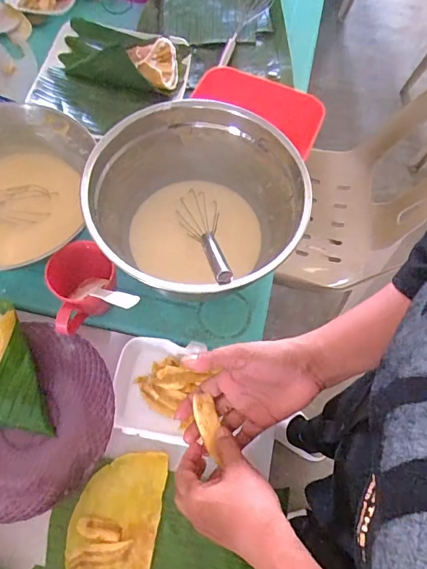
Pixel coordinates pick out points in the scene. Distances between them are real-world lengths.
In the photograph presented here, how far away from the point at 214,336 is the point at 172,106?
0.295 m

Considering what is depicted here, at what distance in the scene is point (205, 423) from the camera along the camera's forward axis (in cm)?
43.0

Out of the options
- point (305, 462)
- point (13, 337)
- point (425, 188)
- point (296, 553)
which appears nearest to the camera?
point (296, 553)

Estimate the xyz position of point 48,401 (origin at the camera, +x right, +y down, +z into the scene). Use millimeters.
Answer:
(-195, 138, 499)

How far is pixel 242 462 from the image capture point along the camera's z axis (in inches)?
14.51

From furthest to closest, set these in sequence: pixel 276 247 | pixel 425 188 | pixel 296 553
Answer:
pixel 425 188 > pixel 276 247 > pixel 296 553

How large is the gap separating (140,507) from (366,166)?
0.924 m

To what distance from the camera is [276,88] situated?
64.4cm

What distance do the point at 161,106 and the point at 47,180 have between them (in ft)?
0.646

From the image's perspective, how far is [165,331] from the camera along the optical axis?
55.8 centimetres

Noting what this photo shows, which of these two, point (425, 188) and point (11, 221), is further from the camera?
point (425, 188)

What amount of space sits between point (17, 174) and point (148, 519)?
47.7 centimetres

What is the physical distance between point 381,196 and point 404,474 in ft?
5.342

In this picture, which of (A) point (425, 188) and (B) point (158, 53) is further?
(A) point (425, 188)

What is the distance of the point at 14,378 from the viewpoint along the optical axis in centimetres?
47.6

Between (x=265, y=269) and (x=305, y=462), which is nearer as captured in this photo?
(x=265, y=269)

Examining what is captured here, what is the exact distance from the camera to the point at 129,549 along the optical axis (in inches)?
17.95

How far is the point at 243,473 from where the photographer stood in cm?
35.9

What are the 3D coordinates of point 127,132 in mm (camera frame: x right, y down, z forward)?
(-104, -185, 512)

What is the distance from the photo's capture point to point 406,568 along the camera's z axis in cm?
18.6

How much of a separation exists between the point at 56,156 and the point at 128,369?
0.323m

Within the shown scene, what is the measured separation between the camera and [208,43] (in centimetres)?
74.8

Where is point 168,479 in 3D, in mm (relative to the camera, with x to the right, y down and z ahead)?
(-52, 222, 480)
